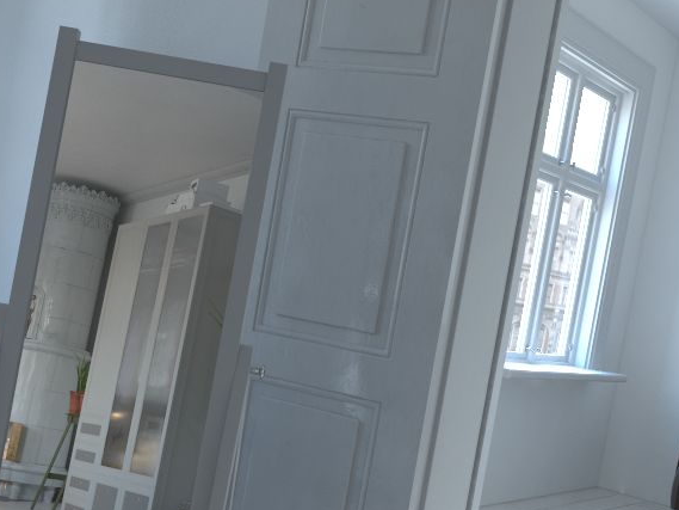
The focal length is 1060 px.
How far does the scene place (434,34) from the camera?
2.71m

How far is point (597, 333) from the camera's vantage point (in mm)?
6049

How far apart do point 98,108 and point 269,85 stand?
36cm

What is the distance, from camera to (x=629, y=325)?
6.54 metres

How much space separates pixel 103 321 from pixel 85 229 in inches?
7.8

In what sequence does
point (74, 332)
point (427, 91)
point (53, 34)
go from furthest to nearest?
1. point (53, 34)
2. point (427, 91)
3. point (74, 332)

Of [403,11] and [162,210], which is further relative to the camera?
[403,11]

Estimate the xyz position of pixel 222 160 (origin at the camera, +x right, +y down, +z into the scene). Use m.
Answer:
(-0.25, -0.20, 2.26)

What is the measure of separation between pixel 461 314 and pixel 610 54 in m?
3.41

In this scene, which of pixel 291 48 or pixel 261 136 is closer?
pixel 261 136

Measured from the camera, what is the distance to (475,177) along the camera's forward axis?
2694 millimetres

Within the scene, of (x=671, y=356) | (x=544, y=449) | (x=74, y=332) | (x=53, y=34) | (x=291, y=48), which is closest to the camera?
(x=74, y=332)

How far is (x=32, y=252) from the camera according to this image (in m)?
2.23

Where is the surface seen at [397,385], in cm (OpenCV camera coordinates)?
(15, 33, 266)

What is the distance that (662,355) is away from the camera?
639 cm

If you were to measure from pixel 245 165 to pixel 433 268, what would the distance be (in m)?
0.62

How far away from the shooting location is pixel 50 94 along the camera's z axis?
227 cm

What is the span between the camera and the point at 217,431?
219cm

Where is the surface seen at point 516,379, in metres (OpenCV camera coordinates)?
(0.92, 0.65, 5.47)

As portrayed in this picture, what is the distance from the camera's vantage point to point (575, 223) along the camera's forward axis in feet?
19.5

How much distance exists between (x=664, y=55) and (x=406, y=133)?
419cm

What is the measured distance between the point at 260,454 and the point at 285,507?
16 centimetres
